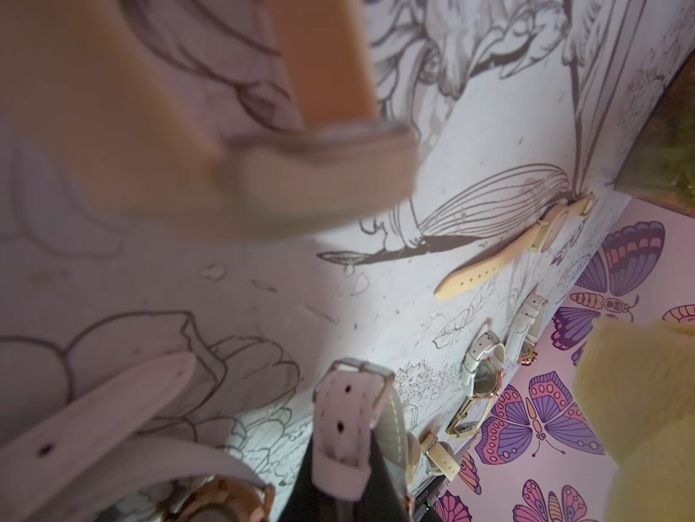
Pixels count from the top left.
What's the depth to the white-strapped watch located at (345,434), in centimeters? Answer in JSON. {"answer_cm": 6.5}
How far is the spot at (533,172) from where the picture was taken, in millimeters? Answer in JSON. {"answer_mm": 150}
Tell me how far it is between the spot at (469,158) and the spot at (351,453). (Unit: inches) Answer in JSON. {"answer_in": 3.6}
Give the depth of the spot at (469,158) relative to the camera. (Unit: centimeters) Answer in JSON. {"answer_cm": 10.2}
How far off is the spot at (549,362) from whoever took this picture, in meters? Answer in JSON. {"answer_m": 0.656}
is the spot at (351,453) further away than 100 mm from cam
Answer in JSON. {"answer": false}
